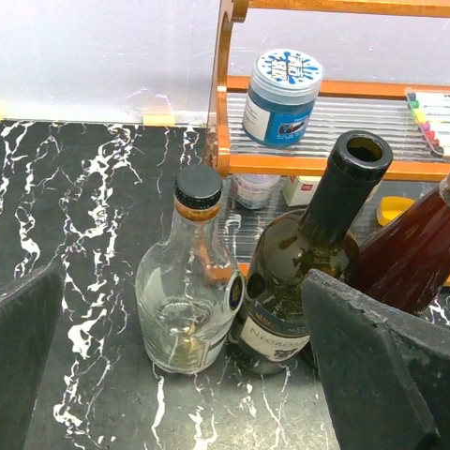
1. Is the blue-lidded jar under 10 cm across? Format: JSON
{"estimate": true}
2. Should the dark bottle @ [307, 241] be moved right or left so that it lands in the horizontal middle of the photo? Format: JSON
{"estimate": "left"}
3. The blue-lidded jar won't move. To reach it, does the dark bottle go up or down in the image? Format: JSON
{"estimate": "up"}
